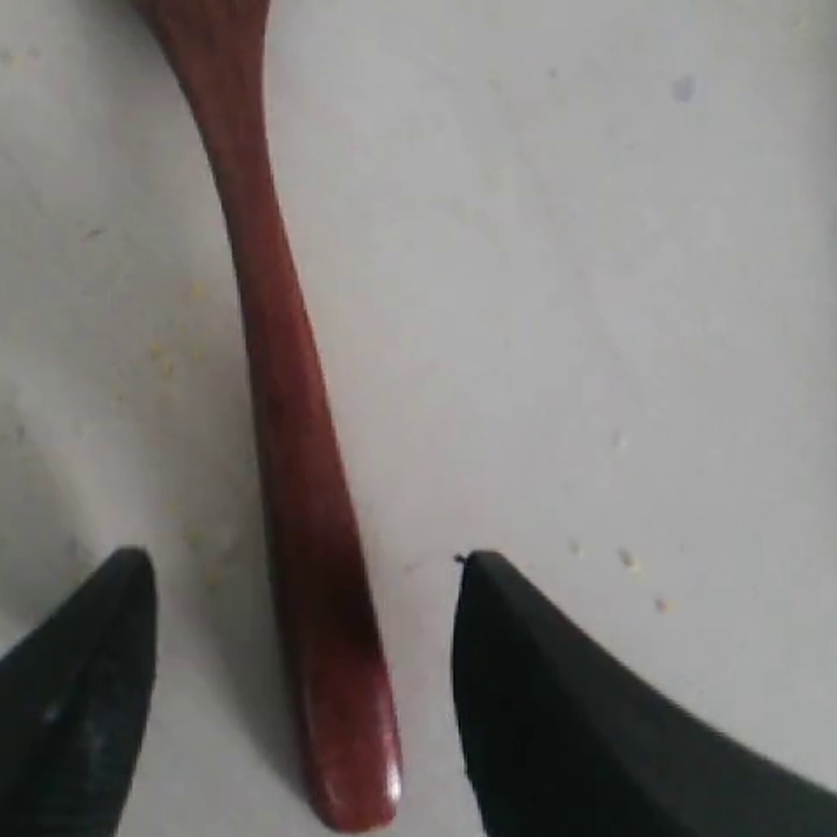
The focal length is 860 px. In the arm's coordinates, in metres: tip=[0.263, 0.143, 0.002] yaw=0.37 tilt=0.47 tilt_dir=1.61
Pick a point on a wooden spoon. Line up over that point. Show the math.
Wooden spoon: pixel (210, 39)
Going straight down, the gripper lands at: (303, 603)
Error right in the image: about -0.017 m
Error up in the image: about 0.084 m
Image right, in the arm's axes = (cos(yaw), sin(yaw)) = (cos(0.37), sin(0.37)) = (0.932, 0.362)
Image up, in the arm's axes = (-sin(yaw), cos(yaw)) = (-0.362, 0.932)
Move = error right * image right + error up * image up = -0.017 * (0.932, 0.362) + 0.084 * (-0.362, 0.932) = (-0.046, 0.072) m
Goal = tip + move = (0.263, 0.143) + (-0.046, 0.072) = (0.217, 0.215) m
Length of the move = sqrt((-0.046)^2 + 0.072^2) = 0.085 m
Lined up before the move (within 0.02 m)? 0.085 >= 0.02, so no
